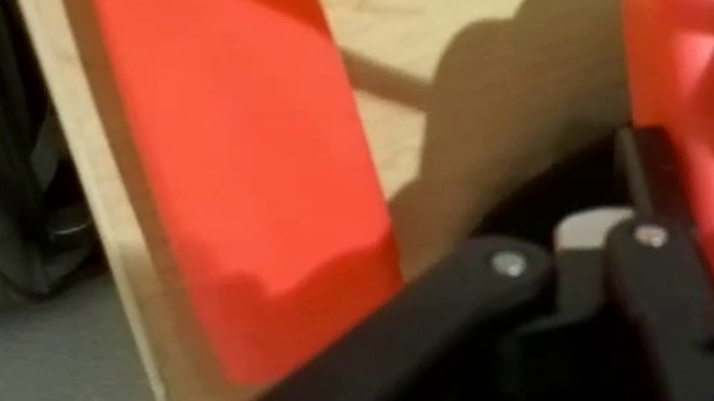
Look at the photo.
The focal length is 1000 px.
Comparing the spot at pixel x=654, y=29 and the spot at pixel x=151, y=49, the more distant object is the spot at pixel x=151, y=49.
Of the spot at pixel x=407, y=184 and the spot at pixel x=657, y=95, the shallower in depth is the spot at pixel x=657, y=95.
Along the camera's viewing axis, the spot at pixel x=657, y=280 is 112 mm out.
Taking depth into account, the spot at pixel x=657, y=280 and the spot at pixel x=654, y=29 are 53 mm apart.
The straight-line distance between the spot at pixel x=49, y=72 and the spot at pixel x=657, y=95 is 113 mm.
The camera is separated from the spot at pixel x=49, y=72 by 199 mm.
